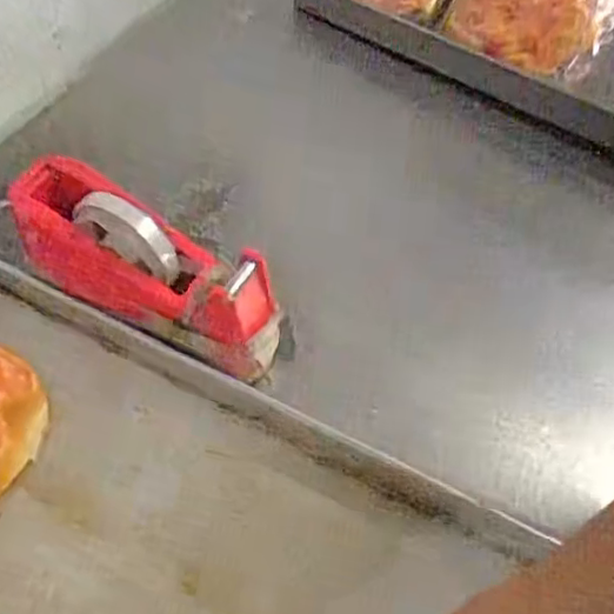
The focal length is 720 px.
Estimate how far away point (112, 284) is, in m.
0.486
